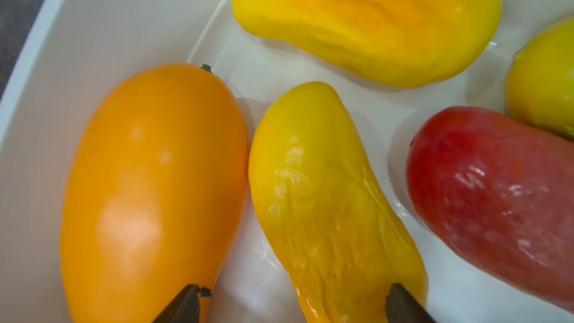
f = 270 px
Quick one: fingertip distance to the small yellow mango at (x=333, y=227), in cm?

2.8 centimeters

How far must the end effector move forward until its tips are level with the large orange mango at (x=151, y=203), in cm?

2.6 centimeters

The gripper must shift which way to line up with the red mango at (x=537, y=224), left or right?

Right

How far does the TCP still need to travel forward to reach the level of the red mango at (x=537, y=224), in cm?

1.0 centimeters

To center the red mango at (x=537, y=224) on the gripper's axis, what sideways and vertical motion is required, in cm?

Right 8.5 centimeters / up 2.4 centimeters

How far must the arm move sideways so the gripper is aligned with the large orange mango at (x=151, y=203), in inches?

Left 2.3 inches

